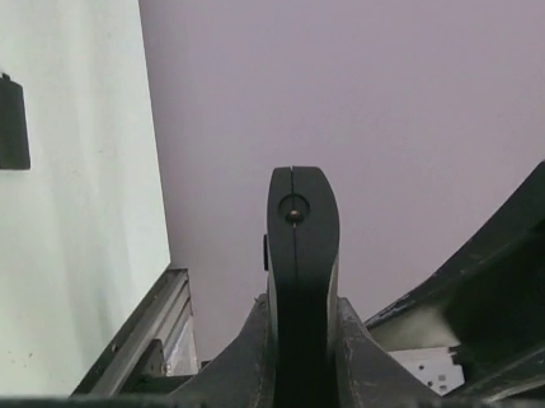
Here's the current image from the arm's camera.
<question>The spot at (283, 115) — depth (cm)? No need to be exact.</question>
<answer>Close to 75 centimetres.</answer>
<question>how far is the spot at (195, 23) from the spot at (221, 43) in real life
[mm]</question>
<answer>My estimate is 45 millimetres.</answer>
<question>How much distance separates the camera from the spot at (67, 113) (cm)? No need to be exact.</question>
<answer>It's roughly 43 centimetres from the lens.</answer>
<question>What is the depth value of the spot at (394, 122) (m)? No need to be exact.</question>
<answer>It's about 0.75 metres away.</answer>
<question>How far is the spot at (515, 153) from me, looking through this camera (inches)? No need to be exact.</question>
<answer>30 inches, roughly.</answer>
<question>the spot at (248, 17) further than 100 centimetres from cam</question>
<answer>no</answer>
